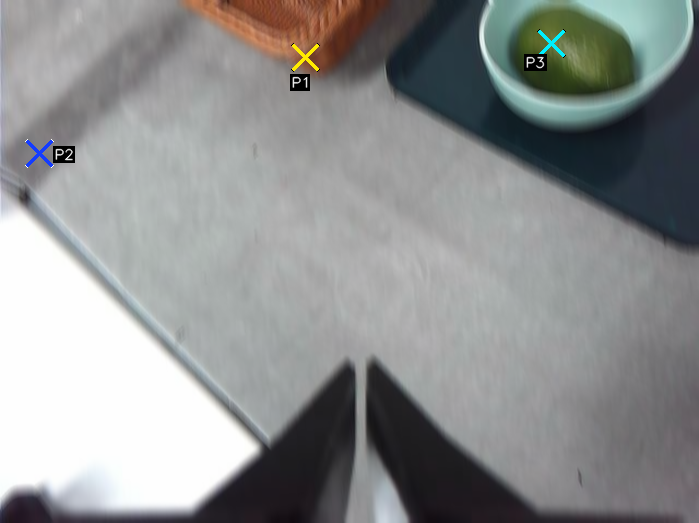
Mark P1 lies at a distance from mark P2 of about 279 mm.
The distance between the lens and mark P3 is 309 mm.
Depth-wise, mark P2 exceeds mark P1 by 91 mm.
